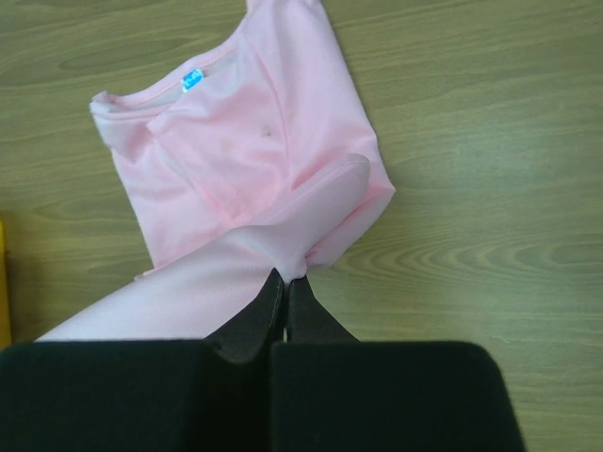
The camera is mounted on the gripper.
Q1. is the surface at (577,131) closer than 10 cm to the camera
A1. No

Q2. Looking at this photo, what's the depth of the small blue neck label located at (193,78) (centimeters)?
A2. 32.7 cm

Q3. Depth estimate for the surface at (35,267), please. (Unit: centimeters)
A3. 40.7 cm

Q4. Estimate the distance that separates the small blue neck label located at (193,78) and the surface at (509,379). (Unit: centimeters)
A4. 36.2 cm

